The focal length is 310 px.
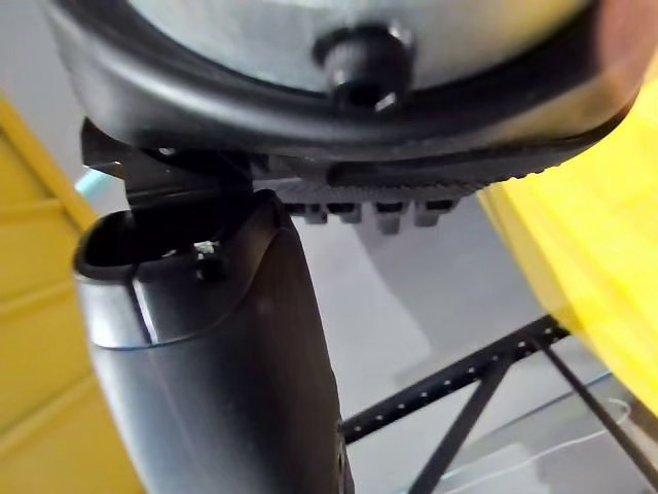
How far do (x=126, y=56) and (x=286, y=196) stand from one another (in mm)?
41

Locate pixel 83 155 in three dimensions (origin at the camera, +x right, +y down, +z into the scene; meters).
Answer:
(-0.053, -0.020, 0.066)

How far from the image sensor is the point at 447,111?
1.94 inches

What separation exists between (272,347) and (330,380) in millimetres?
37

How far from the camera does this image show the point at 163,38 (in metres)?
0.043

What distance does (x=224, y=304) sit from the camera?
0.174ft

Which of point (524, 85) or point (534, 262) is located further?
point (534, 262)

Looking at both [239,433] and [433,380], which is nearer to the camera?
[239,433]

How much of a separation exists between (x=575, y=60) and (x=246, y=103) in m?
0.048

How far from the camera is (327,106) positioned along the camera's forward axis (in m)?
0.047

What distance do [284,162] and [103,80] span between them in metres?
0.031

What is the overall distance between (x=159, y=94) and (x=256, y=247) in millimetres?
29

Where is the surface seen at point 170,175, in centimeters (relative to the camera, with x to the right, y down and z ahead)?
(-3.3, -1.5, 6.2)

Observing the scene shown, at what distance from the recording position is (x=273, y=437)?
64mm

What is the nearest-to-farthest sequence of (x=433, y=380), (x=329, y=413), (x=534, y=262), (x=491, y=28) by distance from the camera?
(x=491, y=28) < (x=329, y=413) < (x=534, y=262) < (x=433, y=380)

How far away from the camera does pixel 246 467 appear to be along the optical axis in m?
0.063

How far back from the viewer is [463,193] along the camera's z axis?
0.075m

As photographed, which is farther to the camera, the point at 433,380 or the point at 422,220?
the point at 433,380

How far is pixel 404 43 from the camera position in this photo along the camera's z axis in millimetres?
42

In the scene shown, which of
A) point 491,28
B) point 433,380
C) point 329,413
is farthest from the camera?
point 433,380

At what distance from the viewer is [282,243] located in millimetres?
69

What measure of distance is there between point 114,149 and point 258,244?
0.118 ft

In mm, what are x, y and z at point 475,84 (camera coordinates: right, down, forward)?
(22, -26, 48)
